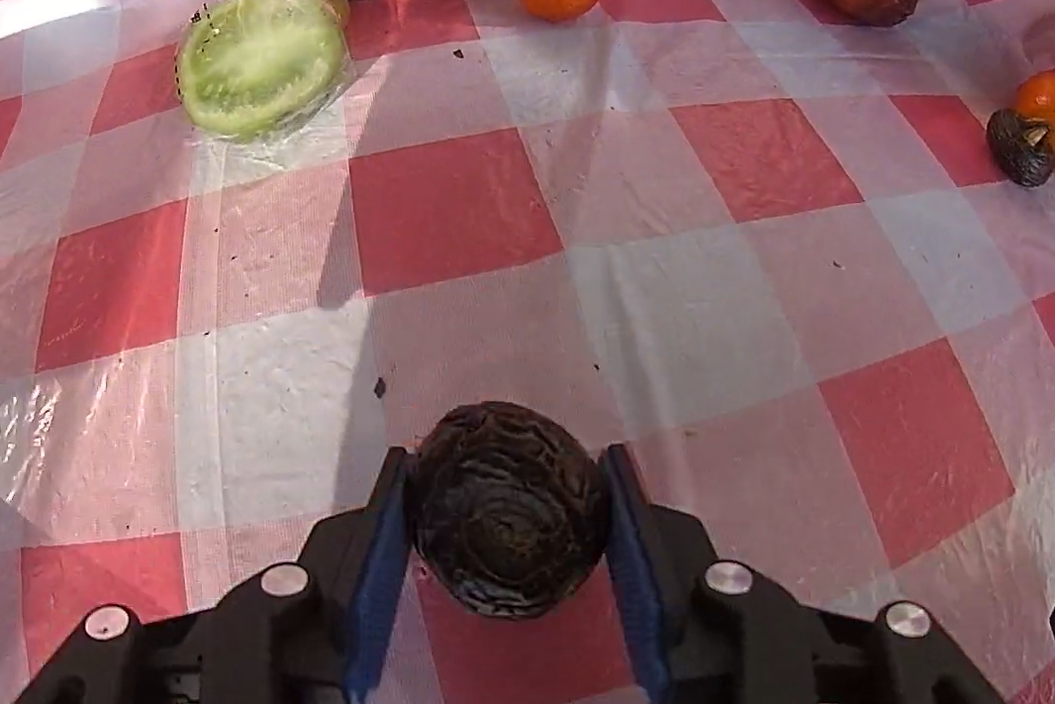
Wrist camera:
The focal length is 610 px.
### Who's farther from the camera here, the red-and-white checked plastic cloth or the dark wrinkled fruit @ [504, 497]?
red-and-white checked plastic cloth

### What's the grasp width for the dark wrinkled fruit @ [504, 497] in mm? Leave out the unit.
38

